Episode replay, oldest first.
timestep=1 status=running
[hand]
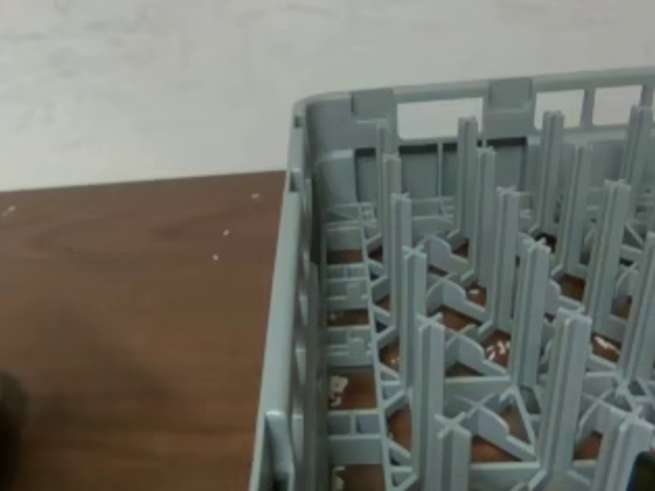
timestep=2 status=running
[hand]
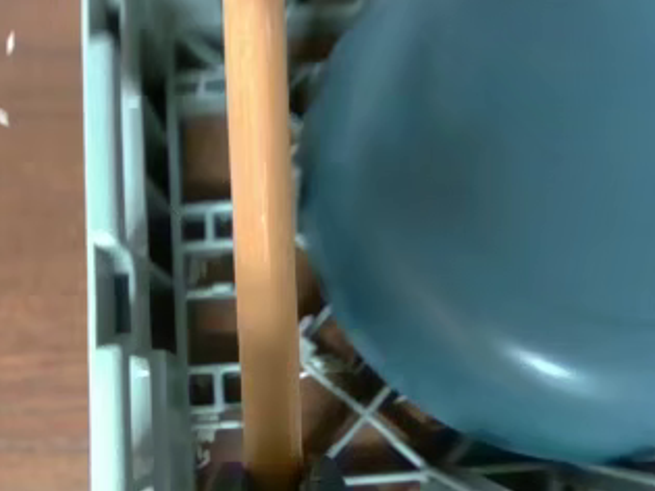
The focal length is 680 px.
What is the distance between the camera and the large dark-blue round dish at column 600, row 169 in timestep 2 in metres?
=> Around 0.201 m
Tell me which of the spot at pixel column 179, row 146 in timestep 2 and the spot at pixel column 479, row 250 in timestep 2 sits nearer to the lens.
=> The spot at pixel column 479, row 250 in timestep 2
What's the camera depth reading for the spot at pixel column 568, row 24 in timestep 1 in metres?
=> Around 0.561 m
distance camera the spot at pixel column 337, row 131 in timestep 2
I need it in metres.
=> Around 0.218 m
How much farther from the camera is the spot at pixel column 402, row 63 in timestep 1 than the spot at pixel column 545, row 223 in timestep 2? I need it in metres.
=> 0.376 m
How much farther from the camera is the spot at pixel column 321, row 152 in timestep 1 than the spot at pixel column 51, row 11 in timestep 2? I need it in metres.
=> 0.175 m
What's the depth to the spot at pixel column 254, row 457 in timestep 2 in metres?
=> Around 0.088 m
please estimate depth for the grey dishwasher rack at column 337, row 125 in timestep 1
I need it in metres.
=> Around 0.489 m
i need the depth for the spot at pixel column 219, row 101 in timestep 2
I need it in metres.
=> Around 0.287 m
